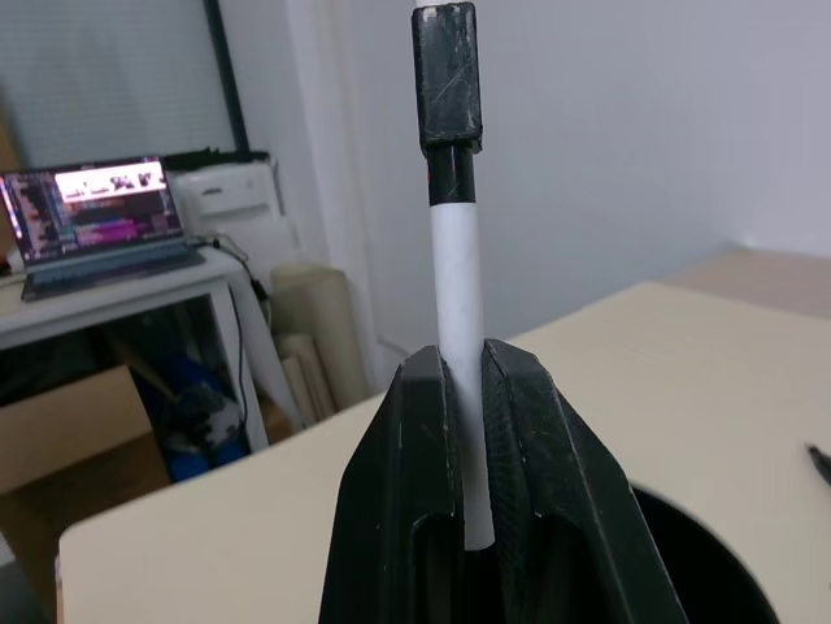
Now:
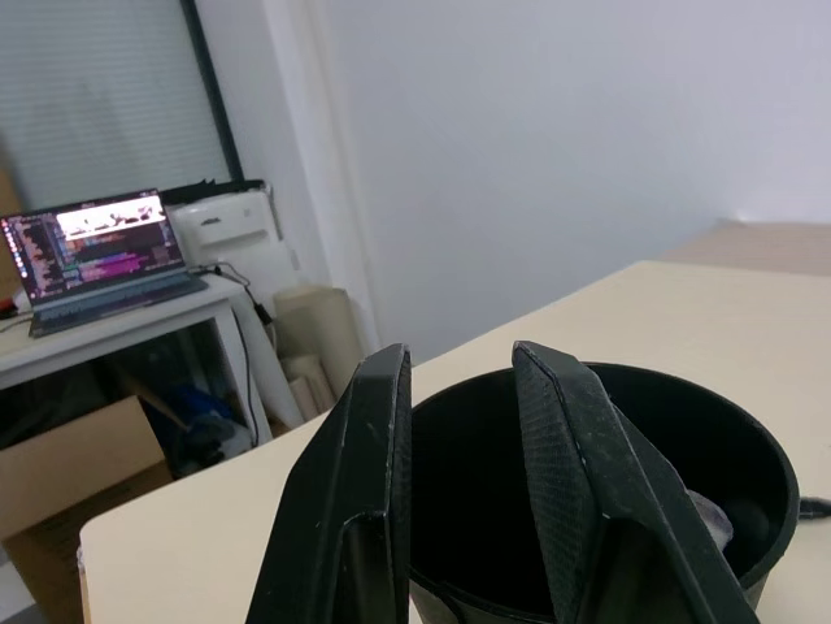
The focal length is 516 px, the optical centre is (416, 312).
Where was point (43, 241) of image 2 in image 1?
[40, 201]
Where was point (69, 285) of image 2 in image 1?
[64, 248]
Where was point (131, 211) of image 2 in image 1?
[132, 176]
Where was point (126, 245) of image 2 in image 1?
[125, 210]
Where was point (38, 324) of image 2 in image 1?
[31, 287]
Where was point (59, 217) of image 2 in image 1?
[57, 178]
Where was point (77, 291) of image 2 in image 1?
[72, 255]
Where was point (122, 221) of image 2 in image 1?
[122, 186]
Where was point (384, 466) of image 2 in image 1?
on the gripper
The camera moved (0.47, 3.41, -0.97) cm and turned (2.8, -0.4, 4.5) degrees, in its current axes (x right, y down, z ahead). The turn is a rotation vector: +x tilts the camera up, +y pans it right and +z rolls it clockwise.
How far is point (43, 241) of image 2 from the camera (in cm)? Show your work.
In image 1: (40, 201)
Lens distortion: small
Without the rotation = (40, 201) rotated by (-2.8, 0.4, -4.5) degrees = (42, 257)
Shift in y = 257 - 241 = 16 px
Pixels from centre = 257 - 312 = -55 px
Depth = (focal length * move down - pixels from centre * move ahead) / shift = (516 * 3.41 - (-55) * (-0.97)) / 16 = (1759.56 - 53.35) / 16 = 1706.21 / 16 = 106.6 cm
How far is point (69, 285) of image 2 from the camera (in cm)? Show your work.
In image 1: (64, 248)
Lens distortion: small
Without the rotation = (64, 248) rotated by (-2.8, 0.4, -4.5) degrees = (68, 301)
Shift in y = 301 - 285 = 16 px
Pixels from centre = 301 - 312 = -11 px
Depth = (focal length * move down - pixels from centre * move ahead) / shift = (516 * 3.41 - (-11) * (-0.97)) / 16 = (1759.56 - 10.67) / 16 = 1748.89 / 16 = 109.3 cm
